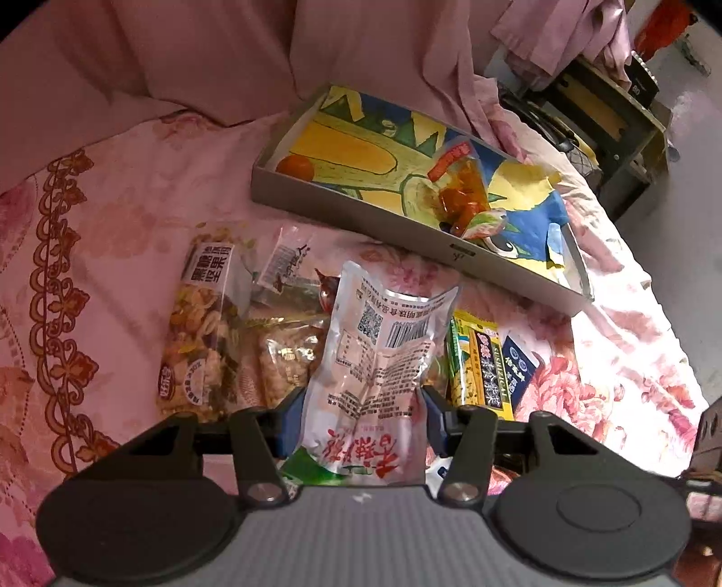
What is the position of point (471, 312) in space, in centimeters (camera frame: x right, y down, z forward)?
(9.5, 0.0, 28.5)

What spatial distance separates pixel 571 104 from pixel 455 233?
0.776 m

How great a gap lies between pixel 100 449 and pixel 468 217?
13.27 inches

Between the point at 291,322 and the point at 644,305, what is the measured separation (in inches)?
19.52

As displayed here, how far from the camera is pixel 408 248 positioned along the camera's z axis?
28.1cm

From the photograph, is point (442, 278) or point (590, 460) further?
point (442, 278)

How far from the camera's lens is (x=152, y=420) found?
0.149 metres

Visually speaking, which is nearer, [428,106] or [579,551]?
[579,551]

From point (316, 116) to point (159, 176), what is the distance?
0.225 meters

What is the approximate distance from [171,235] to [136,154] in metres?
0.117

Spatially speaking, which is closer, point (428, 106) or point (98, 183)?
point (98, 183)

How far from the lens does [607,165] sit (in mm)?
621

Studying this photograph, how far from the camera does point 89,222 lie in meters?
0.181

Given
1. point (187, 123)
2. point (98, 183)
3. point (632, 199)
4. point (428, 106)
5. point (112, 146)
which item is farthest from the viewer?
point (632, 199)

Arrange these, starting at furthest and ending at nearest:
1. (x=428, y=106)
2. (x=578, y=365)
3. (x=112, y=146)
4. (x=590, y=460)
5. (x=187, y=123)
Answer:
(x=428, y=106)
(x=578, y=365)
(x=187, y=123)
(x=112, y=146)
(x=590, y=460)

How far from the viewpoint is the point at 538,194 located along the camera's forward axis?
0.417 meters

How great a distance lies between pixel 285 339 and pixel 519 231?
1.042 ft

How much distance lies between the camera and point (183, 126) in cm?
27.2

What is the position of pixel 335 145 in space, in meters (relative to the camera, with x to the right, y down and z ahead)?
(-0.032, -0.189, 0.343)

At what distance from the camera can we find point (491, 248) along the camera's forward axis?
327mm

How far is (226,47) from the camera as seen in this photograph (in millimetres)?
296

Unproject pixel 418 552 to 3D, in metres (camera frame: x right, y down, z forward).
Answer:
(0.009, 0.039, 0.044)

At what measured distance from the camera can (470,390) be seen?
0.715 ft
